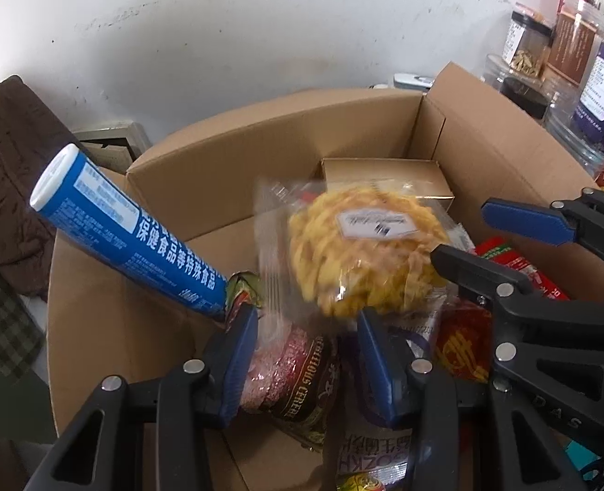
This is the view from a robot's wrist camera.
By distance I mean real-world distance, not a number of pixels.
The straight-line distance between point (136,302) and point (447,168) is 24 centimetres.
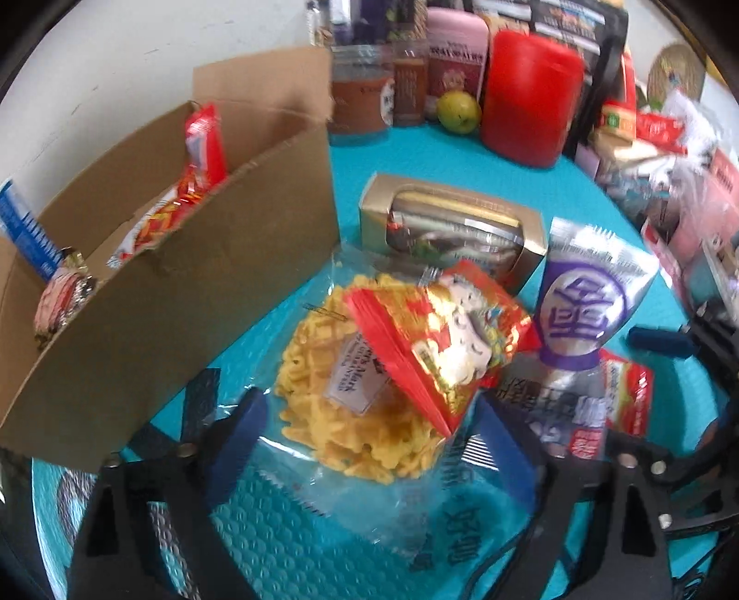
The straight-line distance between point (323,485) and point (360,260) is 12 centimetres.
